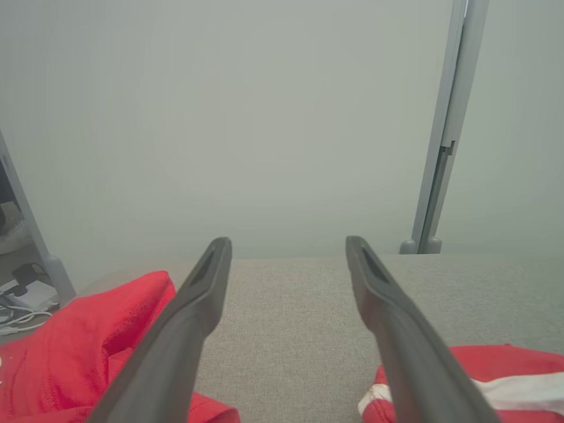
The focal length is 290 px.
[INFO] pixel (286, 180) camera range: 70 centimeters
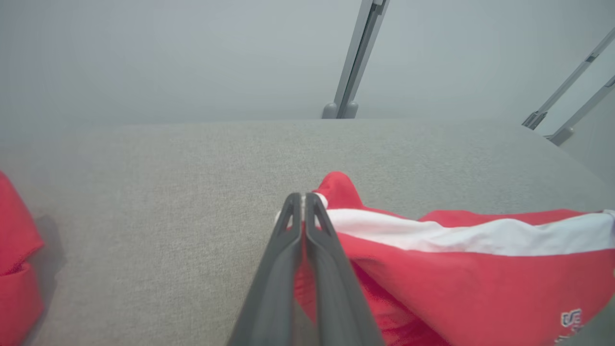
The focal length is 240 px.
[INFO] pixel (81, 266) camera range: 17 centimeters
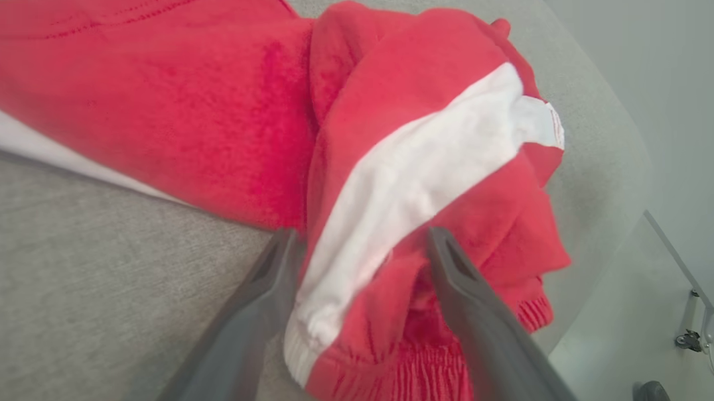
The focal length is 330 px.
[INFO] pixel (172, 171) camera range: 12 centimeters
